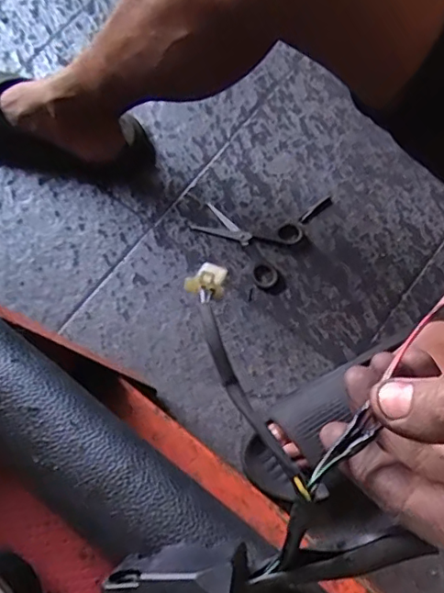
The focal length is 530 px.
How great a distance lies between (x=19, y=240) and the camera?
686 millimetres

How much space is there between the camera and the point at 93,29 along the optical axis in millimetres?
764

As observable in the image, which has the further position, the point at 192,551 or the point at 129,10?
the point at 129,10

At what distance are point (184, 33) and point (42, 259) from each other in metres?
0.354

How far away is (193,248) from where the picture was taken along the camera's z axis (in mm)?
662

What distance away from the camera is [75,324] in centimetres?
65.2

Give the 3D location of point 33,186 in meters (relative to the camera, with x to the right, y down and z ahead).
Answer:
(-0.238, -0.140, 0.704)

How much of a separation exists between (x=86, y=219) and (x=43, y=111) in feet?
0.436

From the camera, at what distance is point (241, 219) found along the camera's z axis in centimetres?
66.2

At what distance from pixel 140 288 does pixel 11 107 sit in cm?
25.7

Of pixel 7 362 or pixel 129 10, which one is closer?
pixel 7 362

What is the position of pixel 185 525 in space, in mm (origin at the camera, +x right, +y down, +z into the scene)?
(-15, 95, 227)

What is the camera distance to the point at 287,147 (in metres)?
0.683

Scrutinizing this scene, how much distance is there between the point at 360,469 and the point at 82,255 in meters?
0.530

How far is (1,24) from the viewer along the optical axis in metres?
0.778

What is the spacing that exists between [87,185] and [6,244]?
122mm

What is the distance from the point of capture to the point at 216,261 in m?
0.652

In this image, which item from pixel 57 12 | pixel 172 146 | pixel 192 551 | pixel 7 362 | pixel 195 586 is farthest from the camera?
pixel 57 12

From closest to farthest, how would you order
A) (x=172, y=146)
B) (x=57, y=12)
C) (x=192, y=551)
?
(x=192, y=551), (x=172, y=146), (x=57, y=12)

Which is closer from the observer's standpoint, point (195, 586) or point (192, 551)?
point (195, 586)

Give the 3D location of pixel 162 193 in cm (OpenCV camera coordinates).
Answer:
(-7.3, -13.1, 68.4)

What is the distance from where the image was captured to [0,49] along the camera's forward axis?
767 mm

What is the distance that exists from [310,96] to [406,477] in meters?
0.598
